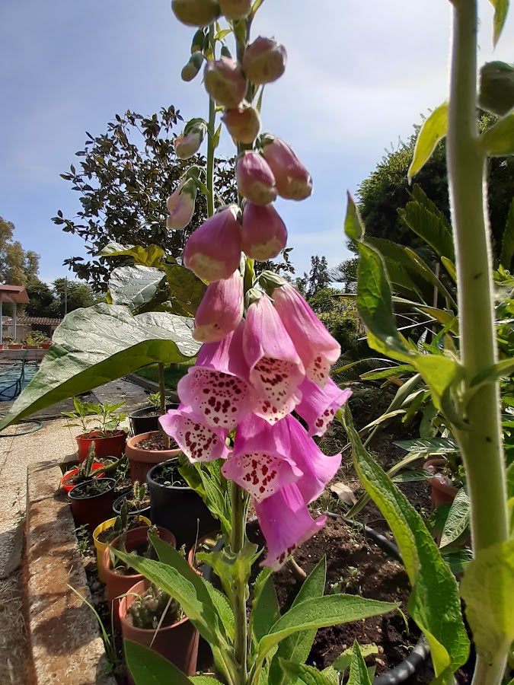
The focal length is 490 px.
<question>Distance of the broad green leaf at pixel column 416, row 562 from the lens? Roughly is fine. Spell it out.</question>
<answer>twenty-nine centimetres</answer>
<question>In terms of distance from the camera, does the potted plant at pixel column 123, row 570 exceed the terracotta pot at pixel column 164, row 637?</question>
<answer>yes</answer>
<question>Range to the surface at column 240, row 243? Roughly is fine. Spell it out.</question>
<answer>thirty-nine centimetres</answer>
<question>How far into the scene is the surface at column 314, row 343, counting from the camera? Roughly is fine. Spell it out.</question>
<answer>forty centimetres</answer>
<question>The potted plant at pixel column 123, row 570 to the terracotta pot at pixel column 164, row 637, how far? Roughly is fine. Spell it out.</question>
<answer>twenty-two centimetres</answer>
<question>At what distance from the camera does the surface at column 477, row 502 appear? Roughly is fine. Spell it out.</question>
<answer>twenty-seven centimetres</answer>
